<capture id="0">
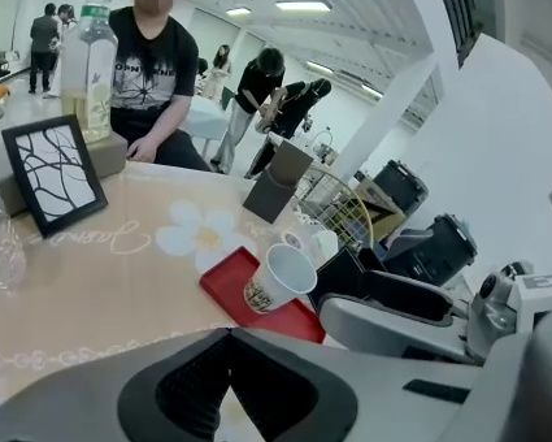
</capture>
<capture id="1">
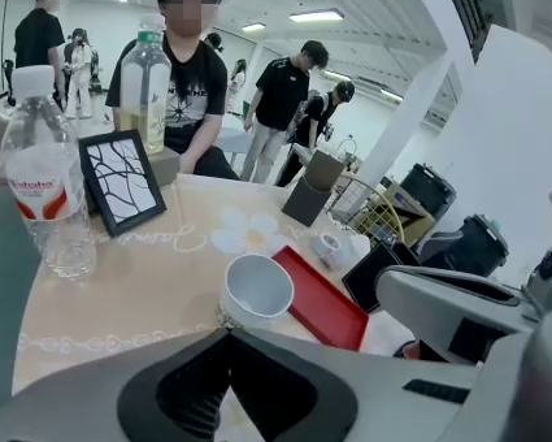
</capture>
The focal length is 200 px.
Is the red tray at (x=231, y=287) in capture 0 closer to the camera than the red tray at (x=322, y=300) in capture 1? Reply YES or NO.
YES.
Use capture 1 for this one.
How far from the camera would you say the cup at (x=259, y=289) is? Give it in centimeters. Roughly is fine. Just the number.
23
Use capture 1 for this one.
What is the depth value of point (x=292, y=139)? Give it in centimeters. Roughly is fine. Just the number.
241
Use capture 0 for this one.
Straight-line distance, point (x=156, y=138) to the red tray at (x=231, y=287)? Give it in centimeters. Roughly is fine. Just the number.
62
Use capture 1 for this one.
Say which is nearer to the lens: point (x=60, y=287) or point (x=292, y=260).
point (x=60, y=287)
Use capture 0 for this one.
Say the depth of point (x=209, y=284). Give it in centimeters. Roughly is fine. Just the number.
25
